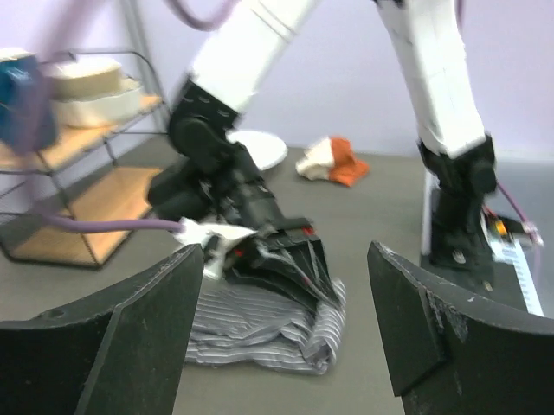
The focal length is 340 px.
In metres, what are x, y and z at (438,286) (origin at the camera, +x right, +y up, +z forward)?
(0.044, -0.022, 0.094)

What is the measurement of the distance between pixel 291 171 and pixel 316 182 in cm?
6.9

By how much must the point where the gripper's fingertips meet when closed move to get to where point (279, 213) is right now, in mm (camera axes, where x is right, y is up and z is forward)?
(-3, 13, 205)

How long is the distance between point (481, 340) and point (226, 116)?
11.58 inches

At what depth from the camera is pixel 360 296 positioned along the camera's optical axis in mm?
412

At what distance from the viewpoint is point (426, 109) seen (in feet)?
1.25

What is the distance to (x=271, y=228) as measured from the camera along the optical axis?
0.32 metres

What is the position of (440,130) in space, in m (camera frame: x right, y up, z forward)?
(0.182, 0.090, 0.386)

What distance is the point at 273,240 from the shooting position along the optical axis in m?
0.32

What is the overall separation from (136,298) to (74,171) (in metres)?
0.75

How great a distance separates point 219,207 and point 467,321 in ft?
1.03

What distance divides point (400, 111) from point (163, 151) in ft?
1.85

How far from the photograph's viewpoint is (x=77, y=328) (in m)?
0.06

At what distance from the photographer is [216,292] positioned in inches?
16.95

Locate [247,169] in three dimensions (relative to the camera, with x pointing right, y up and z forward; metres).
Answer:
(-0.037, 0.042, 0.361)

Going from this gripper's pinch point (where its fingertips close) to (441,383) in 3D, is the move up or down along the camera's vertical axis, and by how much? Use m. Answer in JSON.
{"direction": "down", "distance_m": 0.022}

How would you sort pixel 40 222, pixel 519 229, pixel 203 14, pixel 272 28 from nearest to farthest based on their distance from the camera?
pixel 272 28 → pixel 519 229 → pixel 40 222 → pixel 203 14

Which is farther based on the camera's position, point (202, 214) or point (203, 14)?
point (203, 14)

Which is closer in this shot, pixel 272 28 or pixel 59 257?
pixel 272 28

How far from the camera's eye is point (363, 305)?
15.74 inches

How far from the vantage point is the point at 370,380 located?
324mm

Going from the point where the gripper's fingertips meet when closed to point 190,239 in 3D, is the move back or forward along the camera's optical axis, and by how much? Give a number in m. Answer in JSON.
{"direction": "forward", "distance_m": 0.128}

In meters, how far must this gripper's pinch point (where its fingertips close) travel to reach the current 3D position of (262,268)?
0.18

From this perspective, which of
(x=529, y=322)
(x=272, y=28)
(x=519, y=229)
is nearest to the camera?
(x=529, y=322)

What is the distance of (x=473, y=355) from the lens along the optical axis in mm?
64

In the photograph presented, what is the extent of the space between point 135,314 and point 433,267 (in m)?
0.43

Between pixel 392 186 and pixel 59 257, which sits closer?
pixel 59 257
